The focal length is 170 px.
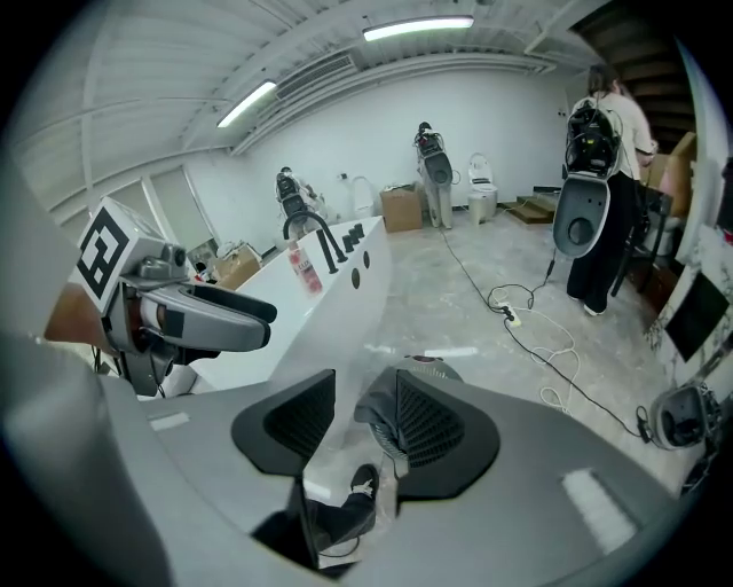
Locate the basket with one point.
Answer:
[425, 370]

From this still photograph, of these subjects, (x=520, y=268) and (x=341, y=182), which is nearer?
(x=520, y=268)

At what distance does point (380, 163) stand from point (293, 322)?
301.0 centimetres

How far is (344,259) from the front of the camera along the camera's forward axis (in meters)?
0.777

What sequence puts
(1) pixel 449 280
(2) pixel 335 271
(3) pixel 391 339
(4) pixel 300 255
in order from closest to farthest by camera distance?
1. (4) pixel 300 255
2. (2) pixel 335 271
3. (3) pixel 391 339
4. (1) pixel 449 280

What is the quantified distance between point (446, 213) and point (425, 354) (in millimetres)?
1941

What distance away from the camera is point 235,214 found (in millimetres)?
2851

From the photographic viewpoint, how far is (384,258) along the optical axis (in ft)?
4.381

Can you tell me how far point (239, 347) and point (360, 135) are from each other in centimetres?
339.7

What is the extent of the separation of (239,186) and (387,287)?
12.679 feet

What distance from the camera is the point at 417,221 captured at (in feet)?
7.727

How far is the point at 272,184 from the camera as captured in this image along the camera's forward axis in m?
3.108

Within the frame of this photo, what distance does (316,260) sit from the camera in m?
0.898

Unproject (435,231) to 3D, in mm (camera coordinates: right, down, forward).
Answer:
(907, -757, 2206)

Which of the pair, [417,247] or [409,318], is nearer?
[409,318]

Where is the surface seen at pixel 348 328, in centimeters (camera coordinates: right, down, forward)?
(-8.7, 18.0, 73.4)

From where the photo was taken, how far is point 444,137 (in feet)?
6.801

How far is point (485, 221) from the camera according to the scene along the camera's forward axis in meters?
2.072
